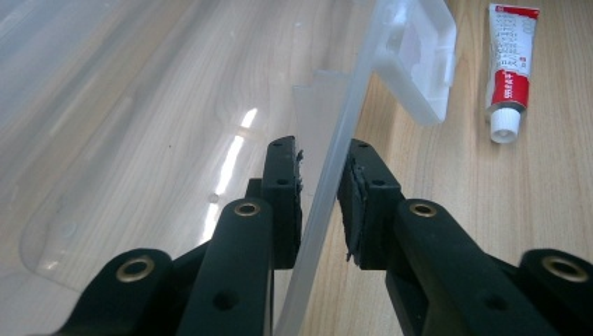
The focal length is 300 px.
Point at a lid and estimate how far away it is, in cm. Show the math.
Location: (505, 119)
Edges: (505, 108), (505, 142)
Apparent size = 142 − 108 = 34 px
Physical size ≈ 2.0 cm
Distance = focal length × physical size ÷ apparent size = 300 × 2.0 ÷ 34 = 17.6 cm
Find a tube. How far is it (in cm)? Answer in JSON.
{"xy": [513, 20], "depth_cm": 22.0}
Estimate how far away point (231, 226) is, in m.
0.070
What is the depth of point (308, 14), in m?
0.256
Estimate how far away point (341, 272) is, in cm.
15.9
